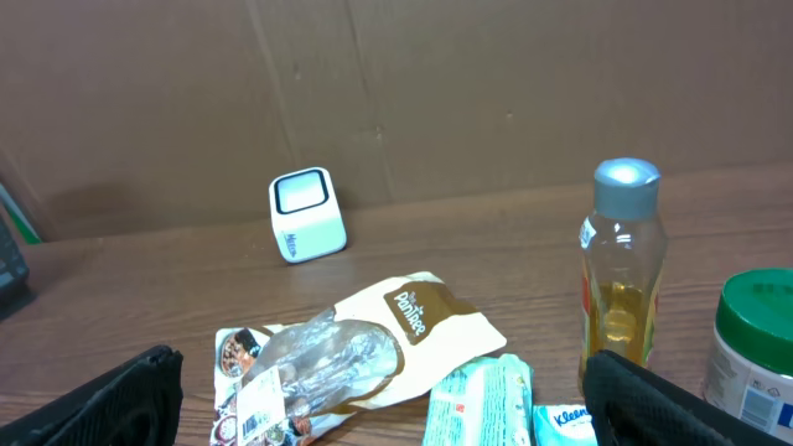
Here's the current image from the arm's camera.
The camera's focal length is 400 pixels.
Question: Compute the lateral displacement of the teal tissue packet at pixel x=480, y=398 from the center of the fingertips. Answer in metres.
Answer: right: 0.057 m

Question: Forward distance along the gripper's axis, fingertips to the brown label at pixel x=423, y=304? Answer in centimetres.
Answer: approx. 21.5 cm

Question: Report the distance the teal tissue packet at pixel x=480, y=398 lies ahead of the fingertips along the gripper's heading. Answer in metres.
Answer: approx. 0.120 m

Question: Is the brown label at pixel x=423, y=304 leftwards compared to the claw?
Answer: no

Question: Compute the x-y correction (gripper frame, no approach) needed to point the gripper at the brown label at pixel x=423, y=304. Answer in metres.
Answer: right: 0.025 m, then down: 0.139 m

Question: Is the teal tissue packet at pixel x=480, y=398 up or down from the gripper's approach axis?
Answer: down

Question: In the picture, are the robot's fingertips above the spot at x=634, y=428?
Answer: yes

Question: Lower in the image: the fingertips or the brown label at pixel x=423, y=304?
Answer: the fingertips

